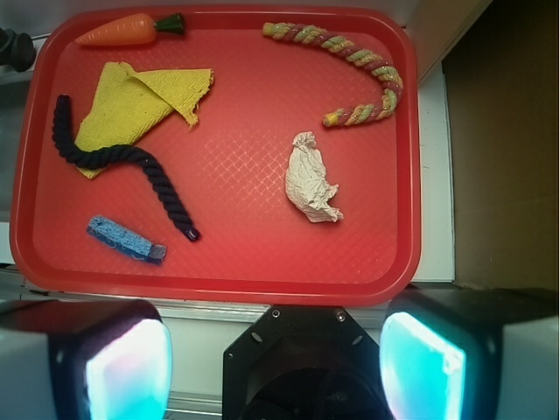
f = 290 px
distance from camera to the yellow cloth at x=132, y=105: 28.3 cm
